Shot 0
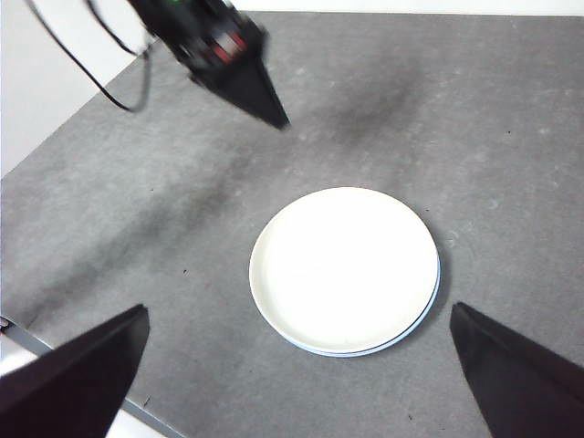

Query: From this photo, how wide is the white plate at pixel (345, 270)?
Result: approx. 0.201m
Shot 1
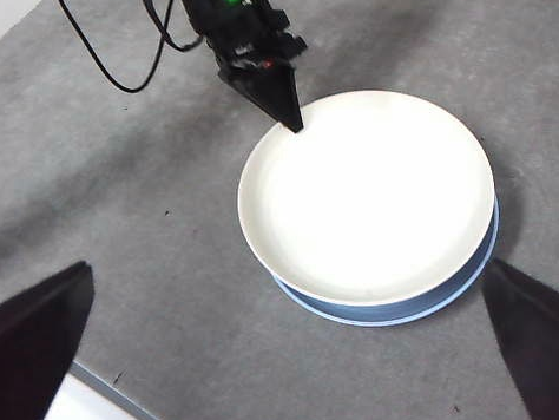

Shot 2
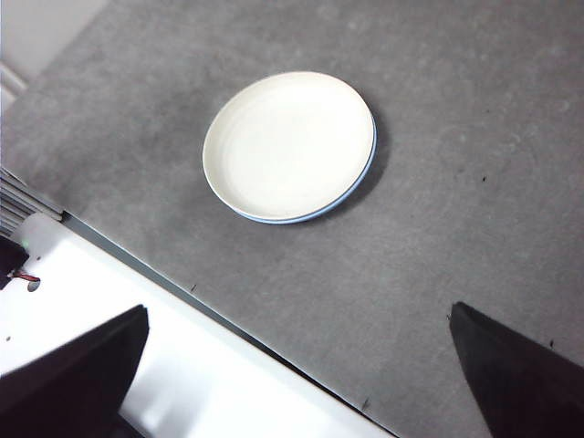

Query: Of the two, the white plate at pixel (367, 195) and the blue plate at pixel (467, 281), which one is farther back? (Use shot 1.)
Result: the white plate
